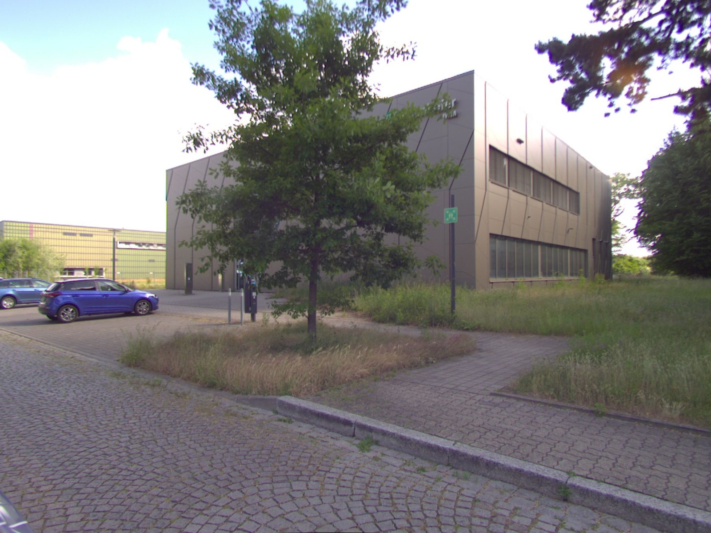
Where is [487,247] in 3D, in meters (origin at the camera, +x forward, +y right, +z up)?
(20.28, 5.91, 0.83)

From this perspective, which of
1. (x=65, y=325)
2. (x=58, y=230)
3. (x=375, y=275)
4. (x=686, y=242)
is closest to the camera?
(x=375, y=275)

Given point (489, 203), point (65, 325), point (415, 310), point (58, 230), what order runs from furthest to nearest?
point (58, 230) → point (489, 203) → point (65, 325) → point (415, 310)

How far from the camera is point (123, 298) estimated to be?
53.1 ft

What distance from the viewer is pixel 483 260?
790 inches

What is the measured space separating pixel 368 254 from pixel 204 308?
13.9 meters

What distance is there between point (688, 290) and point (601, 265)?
16.1 m

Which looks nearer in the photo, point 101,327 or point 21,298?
point 101,327

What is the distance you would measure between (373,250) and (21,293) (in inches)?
834

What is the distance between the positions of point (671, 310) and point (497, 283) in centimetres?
783

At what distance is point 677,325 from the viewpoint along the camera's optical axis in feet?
34.1

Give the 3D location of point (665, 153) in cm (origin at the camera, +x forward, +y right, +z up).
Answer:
(4453, 3000, 1072)

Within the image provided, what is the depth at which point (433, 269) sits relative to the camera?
29.8ft

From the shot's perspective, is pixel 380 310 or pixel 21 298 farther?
pixel 21 298

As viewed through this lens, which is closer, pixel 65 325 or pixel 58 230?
pixel 65 325

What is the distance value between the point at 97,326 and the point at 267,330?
6.52 m

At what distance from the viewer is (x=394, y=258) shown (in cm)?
907

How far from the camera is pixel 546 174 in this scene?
89.0 ft

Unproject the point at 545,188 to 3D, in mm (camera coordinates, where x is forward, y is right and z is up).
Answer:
(27839, 11676, 4662)

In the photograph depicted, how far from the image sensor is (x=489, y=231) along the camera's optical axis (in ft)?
67.2

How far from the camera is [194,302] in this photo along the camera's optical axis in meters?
23.1

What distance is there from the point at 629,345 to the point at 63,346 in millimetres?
11611

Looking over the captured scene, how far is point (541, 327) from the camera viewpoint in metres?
10.8
